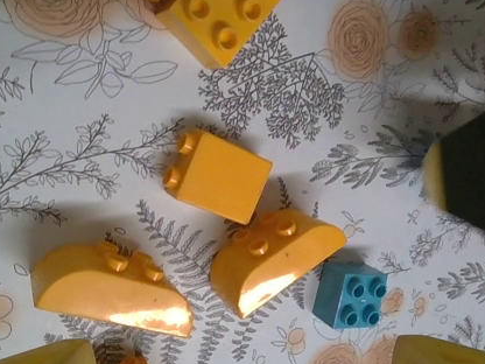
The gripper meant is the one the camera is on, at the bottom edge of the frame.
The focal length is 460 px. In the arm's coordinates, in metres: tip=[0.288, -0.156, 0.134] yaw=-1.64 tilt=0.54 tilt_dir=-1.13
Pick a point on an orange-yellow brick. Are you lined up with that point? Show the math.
Orange-yellow brick: pixel (220, 8)
Spot straight below the gripper: (115, 224)
Error right in the picture ≈ 0.043 m
Error up in the picture ≈ 0.088 m
Picture right, in the arm's axes = (cos(yaw), sin(yaw)) = (cos(-1.64), sin(-1.64)) = (-0.069, -0.998)
Picture up, in the arm's axes = (-sin(yaw), cos(yaw)) = (0.998, -0.069)
Move = error right × picture right + error up × picture up = 0.043 × (-0.069, -0.998) + 0.088 × (0.998, -0.069) = (0.085, -0.049) m
Goal = tip + move = (0.288, -0.156) + (0.085, -0.049) = (0.373, -0.205) m
Length of the move = √(0.085² + (-0.049)²) = 0.098 m
Lined up (within 0.02 m)? 0.098 ≥ 0.02, so no
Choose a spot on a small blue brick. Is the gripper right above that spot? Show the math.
Small blue brick: pixel (352, 289)
Spot straight below the gripper: (115, 224)
Error right in the picture ≈ 0.116 m
Error up in the picture ≈ -0.047 m
Picture right, in the arm's axes = (cos(yaw), sin(yaw)) = (cos(-1.64), sin(-1.64)) = (-0.069, -0.998)
Picture up, in the arm's axes = (-sin(yaw), cos(yaw)) = (0.998, -0.069)
Move = error right × picture right + error up × picture up = 0.116 × (-0.069, -0.998) + (-0.047) × (0.998, -0.069) = (-0.055, -0.113) m
Goal = tip + move = (0.288, -0.156) + (-0.055, -0.113) = (0.233, -0.269) m
Length of the move = √((-0.055)² + (-0.113)²) = 0.126 m
Lined up (within 0.02 m)? 0.126 ≥ 0.02, so no
